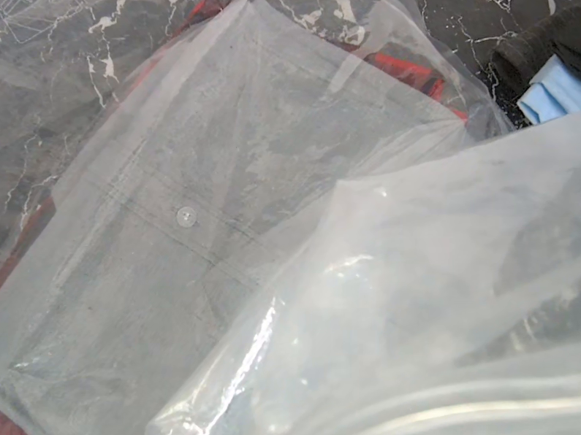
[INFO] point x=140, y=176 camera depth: 291 millimeters
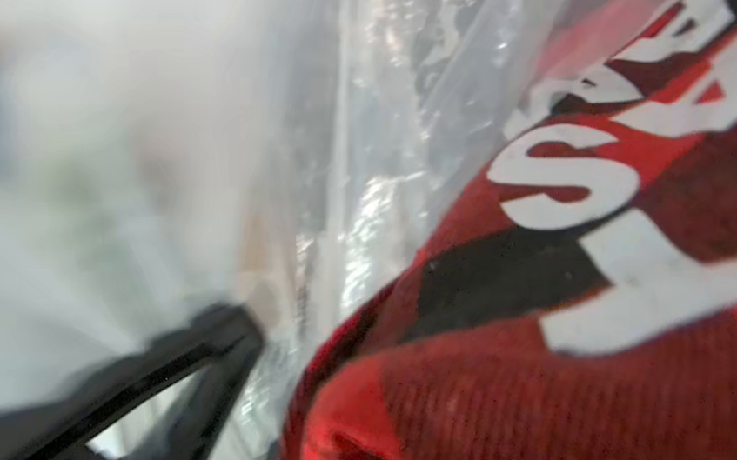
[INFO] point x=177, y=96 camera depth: 572 millimeters
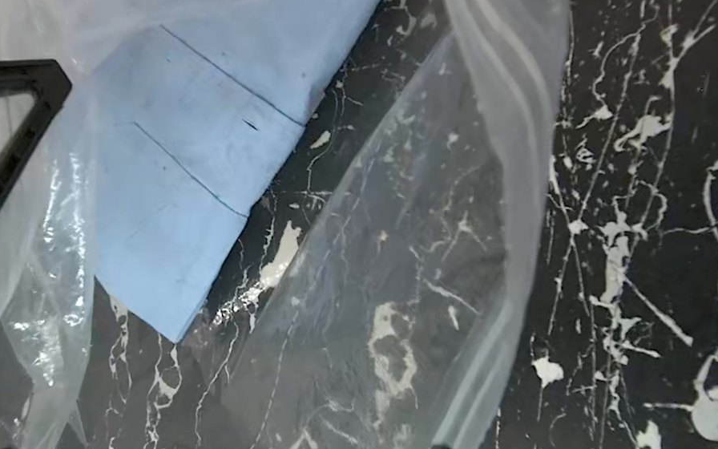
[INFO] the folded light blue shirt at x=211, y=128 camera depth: 315 millimeters
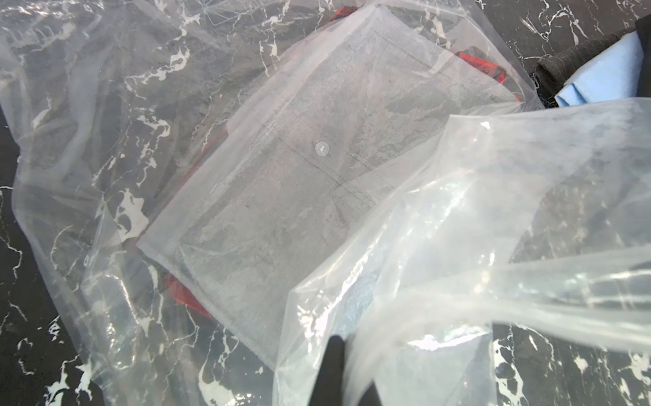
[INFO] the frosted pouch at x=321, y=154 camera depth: 264 millimeters
